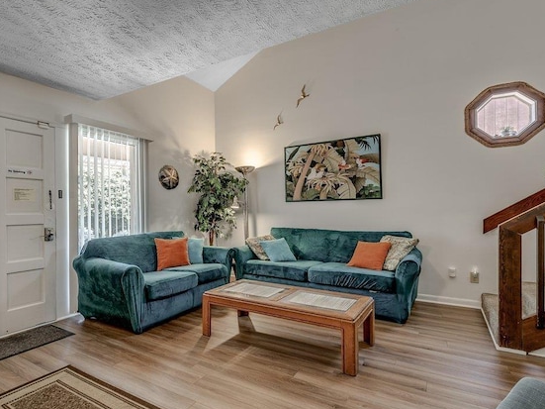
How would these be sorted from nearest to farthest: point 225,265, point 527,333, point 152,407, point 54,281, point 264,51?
point 152,407, point 527,333, point 54,281, point 225,265, point 264,51

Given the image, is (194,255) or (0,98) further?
(194,255)

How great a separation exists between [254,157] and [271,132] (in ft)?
1.59

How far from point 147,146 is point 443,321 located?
400 cm

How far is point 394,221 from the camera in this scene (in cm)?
397

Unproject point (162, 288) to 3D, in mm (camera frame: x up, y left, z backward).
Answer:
(-802, 1051, -2893)

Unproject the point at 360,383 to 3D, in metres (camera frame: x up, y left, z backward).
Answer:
(-1.15, -0.56, -2.01)

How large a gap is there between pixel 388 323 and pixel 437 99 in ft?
8.54

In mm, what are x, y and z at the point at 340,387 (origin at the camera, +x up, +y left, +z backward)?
(-1146, -423, -1957)

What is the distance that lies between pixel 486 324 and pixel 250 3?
3.40 metres

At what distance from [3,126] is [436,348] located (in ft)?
13.8

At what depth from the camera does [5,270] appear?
2705mm

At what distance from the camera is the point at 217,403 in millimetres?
1778

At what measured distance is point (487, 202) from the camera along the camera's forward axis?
3524 millimetres

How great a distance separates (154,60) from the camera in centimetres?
261

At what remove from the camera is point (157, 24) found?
6.87 feet

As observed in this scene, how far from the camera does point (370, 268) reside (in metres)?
3.44

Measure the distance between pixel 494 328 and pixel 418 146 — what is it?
6.83 feet

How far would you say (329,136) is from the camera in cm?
434

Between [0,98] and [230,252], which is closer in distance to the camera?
[0,98]

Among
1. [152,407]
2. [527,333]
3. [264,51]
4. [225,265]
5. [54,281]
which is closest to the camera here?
[152,407]

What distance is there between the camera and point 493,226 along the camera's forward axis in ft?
11.4

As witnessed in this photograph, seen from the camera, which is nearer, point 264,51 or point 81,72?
point 81,72
